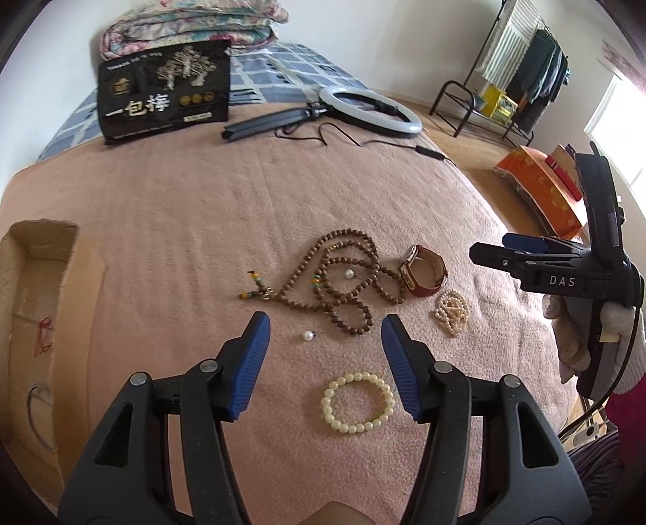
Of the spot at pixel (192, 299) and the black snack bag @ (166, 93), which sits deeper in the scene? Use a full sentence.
Of the two, the spot at pixel (192, 299) and the black snack bag @ (166, 93), the farther is the black snack bag @ (166, 93).
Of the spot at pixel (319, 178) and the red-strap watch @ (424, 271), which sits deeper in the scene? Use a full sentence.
Of the two, the spot at pixel (319, 178) and the red-strap watch @ (424, 271), the farther is the spot at pixel (319, 178).
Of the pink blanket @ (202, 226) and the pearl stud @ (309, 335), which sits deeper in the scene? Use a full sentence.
Of the two, the pink blanket @ (202, 226) and the pearl stud @ (309, 335), the farther is the pink blanket.
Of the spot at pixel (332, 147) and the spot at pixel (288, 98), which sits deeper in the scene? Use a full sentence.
Of the two, the spot at pixel (332, 147) and the spot at pixel (288, 98), the farther is the spot at pixel (288, 98).
